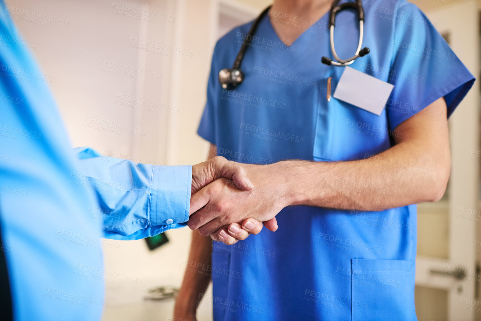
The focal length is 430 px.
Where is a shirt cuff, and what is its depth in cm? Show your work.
Location: (169, 197)
Edge pixels: (162, 231), (175, 166)
Apparent size = sqrt((175 - 162)^2 + (231 - 166)^2) = 66 px
Physical size: about 10.1 cm
Distance from the camera = focal length * physical size / apparent size = 430 * 10.1 / 66 = 65.8 cm
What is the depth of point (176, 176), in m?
0.660
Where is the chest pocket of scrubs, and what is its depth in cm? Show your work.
Location: (346, 129)
Edge pixels: (317, 111), (383, 150)
Apparent size = sqrt((383 - 317)^2 + (150 - 111)^2) = 77 px
Physical size: about 13.4 cm
Distance from the camera = focal length * physical size / apparent size = 430 * 13.4 / 77 = 74.8 cm
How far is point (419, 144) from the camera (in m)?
0.686
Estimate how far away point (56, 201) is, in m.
0.388
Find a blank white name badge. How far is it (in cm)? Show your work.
Location: (363, 90)
Edge pixels: (338, 82), (387, 99)
Apparent size = sqrt((387 - 338)^2 + (99 - 82)^2) = 52 px
Physical size: about 8.9 cm
Distance from the camera = focal length * physical size / apparent size = 430 * 8.9 / 52 = 73.6 cm
